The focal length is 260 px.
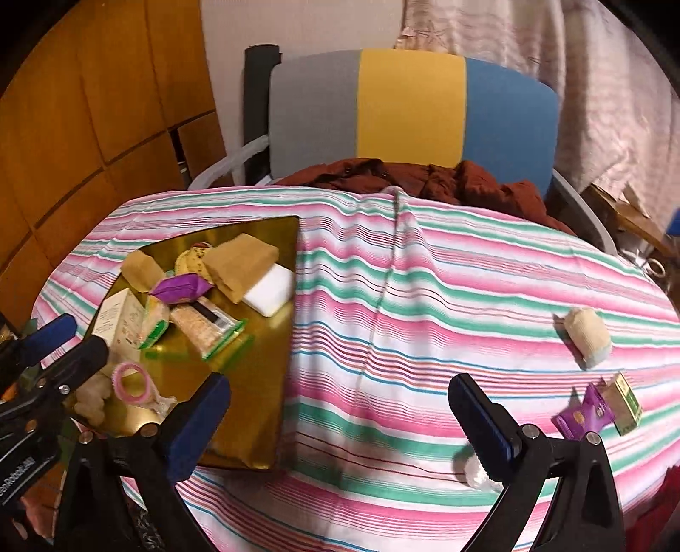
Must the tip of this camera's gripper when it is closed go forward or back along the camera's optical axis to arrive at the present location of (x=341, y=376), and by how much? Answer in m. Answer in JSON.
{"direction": "forward", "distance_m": 0.089}

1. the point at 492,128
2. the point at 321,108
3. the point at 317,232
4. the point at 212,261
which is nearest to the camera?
the point at 212,261

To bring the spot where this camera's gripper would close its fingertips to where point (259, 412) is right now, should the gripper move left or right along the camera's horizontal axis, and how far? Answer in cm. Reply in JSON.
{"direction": "left", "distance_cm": 6.9}

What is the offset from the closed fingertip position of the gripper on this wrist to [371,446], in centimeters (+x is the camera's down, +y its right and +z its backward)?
(7.7, 2.4, -4.7)

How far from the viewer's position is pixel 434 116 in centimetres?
67.9

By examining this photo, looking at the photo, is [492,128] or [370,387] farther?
[492,128]

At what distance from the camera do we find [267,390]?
0.715 feet

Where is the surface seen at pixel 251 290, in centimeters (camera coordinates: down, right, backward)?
(-0.8, -9.2, -26.8)

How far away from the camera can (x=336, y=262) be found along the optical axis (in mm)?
318

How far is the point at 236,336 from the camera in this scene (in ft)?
0.827

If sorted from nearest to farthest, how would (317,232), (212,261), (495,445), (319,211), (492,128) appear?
(495,445) → (212,261) → (317,232) → (319,211) → (492,128)

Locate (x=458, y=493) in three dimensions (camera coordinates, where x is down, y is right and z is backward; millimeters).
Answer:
(150, 92, -143)

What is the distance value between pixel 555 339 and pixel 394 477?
242 millimetres

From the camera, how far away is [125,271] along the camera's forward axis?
0.275m

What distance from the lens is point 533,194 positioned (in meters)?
0.379

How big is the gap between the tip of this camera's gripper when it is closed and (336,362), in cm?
9.8

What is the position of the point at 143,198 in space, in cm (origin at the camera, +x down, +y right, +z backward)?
(-31.9, -62.3, -62.1)

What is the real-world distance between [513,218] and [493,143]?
52.1 cm

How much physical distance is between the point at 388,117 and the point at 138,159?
1016 millimetres

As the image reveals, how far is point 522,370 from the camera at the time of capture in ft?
0.694

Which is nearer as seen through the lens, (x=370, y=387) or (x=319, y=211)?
(x=370, y=387)

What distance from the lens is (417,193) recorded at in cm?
72.0

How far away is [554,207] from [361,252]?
36.30 inches

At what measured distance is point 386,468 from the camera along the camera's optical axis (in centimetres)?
16.3

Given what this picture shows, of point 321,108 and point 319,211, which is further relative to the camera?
point 321,108

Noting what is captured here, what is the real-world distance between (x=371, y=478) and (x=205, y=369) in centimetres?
18.5

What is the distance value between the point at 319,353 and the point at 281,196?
34.0cm
